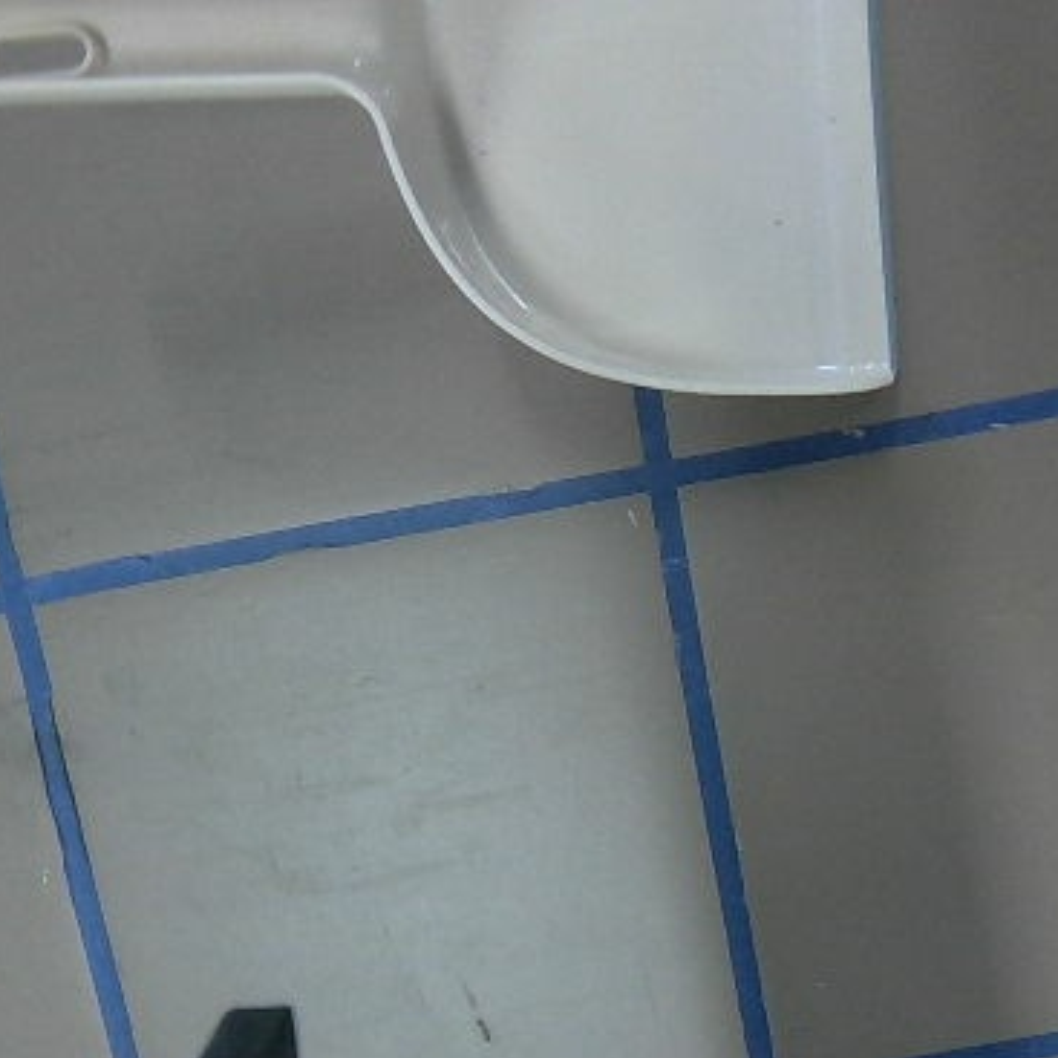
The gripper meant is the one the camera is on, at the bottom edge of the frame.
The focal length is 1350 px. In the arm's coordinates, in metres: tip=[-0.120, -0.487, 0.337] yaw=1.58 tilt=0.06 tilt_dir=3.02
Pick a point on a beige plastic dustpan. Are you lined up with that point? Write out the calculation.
Beige plastic dustpan: at (644, 177)
Spot straight below the gripper: (651, 662)
Offset right in the image ≈ -0.001 m
Offset up in the image ≈ 0.167 m
Image right, in the arm's axes = (cos(yaw), sin(yaw)) = (cos(1.58), sin(1.58)) = (-0.009, 1.000)
Image up, in the arm's axes = (-sin(yaw), cos(yaw)) = (-1.000, -0.009)
Move = offset right × image right + offset up × image up = -0.001 × (-0.009, 1.000) + 0.167 × (-1.000, -0.009) = (-0.167, -0.003) m
Goal = tip + move = (-0.120, -0.487) + (-0.167, -0.003) = (-0.287, -0.490) m
Length of the move = √((-0.167)² + (-0.003)²) = 0.167 m
Lined up (within 0.02 m)? 0.167 ≥ 0.02, so no
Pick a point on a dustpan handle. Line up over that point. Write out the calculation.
Dustpan handle: at (10, 53)
Spot straight below the gripper: (651, 662)
Offset right in the image ≈ -0.183 m
Offset up in the image ≈ 0.188 m
Image right, in the arm's axes = (cos(yaw), sin(yaw)) = (cos(1.58), sin(1.58)) = (-0.009, 1.000)
Image up, in the arm's axes = (-sin(yaw), cos(yaw)) = (-1.000, -0.009)
Move = offset right × image right + offset up × image up = -0.183 × (-0.009, 1.000) + 0.188 × (-1.000, -0.009) = (-0.186, -0.185) m
Goal = tip + move = (-0.120, -0.487) + (-0.186, -0.185) = (-0.306, -0.672) m
Length of the move = √((-0.186)² + (-0.185)²) = 0.262 m
Already lined up (within 0.02 m)? 0.262 ≥ 0.02, so no
